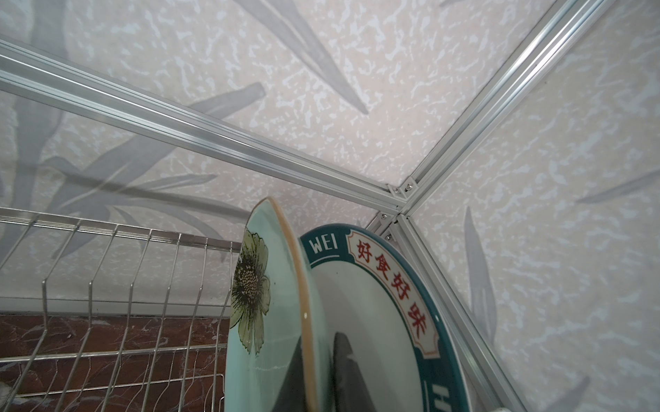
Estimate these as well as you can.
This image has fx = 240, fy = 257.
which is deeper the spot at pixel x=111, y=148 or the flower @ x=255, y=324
My answer is the spot at pixel x=111, y=148.

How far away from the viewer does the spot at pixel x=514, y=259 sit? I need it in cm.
Approximately 28.2 cm.

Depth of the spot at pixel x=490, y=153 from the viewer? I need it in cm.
32.7 cm, roughly.

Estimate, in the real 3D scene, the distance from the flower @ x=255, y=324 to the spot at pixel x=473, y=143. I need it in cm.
Around 34.5 cm.

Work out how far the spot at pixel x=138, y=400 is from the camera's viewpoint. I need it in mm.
I'd estimate 349 mm.

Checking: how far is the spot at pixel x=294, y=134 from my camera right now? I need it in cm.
That's 30.9 cm.

